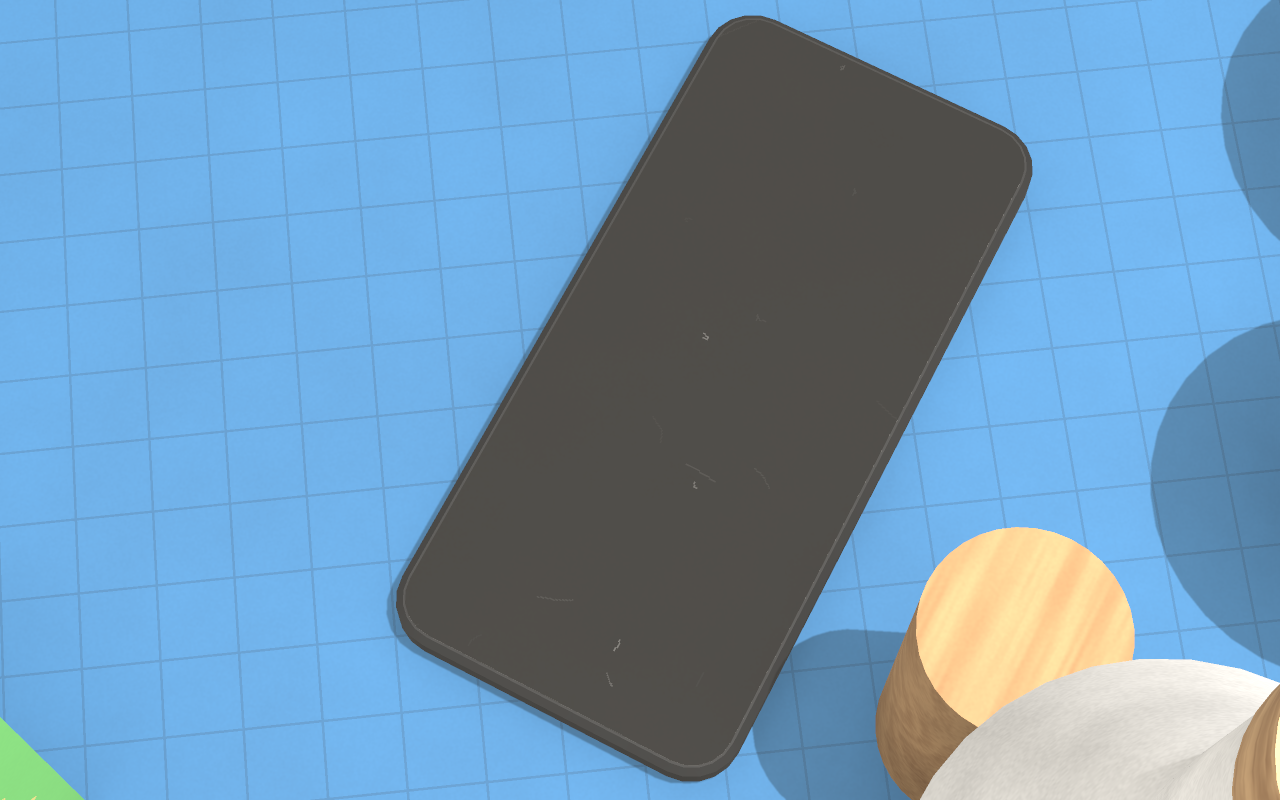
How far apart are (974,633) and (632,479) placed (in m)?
0.105

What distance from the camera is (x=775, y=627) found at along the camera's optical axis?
1.747 ft

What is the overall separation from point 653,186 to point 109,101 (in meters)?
0.122

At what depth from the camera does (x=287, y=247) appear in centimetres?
56.8

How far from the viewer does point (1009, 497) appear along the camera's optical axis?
1.806 feet

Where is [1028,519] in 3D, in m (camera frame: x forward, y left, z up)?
(0.549, -0.081, -0.025)

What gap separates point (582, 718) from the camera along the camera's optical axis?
20.72 inches

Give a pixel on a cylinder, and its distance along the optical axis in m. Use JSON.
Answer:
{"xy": [994, 642], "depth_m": 0.460}

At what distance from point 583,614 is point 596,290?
0.070m

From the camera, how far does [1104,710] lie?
1.064 ft

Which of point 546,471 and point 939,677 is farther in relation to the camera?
point 546,471

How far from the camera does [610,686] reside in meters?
0.528

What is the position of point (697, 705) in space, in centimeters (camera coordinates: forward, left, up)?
(52.7, -1.1, -6.1)

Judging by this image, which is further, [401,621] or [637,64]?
[637,64]

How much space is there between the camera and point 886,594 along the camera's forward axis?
1.783 ft

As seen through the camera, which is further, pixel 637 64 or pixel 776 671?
pixel 637 64

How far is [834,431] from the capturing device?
54.6 cm

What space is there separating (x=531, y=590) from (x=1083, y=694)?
214 mm
